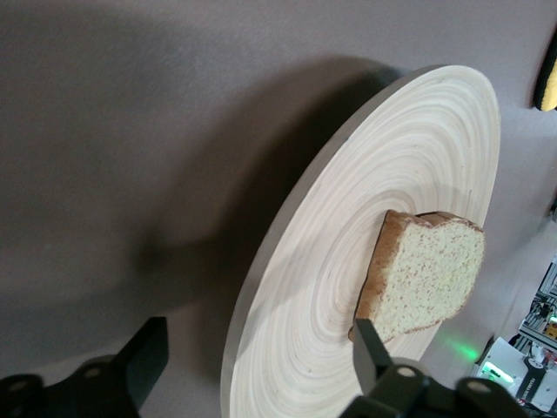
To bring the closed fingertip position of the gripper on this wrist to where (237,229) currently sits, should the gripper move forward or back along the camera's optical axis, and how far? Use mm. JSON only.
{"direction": "forward", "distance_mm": 19}

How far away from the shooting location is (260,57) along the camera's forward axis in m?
0.155

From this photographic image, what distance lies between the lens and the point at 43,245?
0.123 m

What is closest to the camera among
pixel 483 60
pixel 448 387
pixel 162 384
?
pixel 162 384

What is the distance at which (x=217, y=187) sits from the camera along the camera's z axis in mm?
165

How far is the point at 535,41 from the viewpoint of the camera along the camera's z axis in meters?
0.384

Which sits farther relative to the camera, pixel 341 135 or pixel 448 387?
pixel 448 387

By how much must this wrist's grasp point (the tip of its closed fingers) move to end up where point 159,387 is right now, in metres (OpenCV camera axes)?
(-0.057, 0.035, 0.021)

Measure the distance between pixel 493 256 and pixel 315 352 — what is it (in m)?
0.542

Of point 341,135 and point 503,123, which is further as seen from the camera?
point 503,123

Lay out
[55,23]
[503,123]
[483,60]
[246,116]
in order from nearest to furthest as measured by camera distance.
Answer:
[55,23] → [246,116] → [483,60] → [503,123]

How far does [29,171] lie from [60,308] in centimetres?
5.7

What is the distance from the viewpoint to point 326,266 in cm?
22.5

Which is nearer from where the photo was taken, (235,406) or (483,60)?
(235,406)

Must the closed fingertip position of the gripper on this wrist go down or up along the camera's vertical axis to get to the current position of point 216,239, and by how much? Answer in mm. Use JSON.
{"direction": "up", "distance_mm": 49}

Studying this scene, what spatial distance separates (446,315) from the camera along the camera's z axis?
332mm

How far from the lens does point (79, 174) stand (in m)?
0.123

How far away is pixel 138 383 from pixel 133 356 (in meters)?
0.012

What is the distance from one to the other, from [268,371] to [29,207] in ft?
0.505

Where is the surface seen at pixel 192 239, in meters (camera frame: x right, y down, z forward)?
(-0.043, 0.013, 0.166)

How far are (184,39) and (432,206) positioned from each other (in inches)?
9.69

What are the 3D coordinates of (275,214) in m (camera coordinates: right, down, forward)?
(-0.003, 0.001, 0.200)

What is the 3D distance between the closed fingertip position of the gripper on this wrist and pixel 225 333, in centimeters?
5.1

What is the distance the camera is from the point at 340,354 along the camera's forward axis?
28.6cm

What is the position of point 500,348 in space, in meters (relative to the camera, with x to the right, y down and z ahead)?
(0.681, 0.421, 1.036)

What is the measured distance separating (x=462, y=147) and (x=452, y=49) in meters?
0.079

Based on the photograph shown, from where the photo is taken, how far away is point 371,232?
25.3 cm
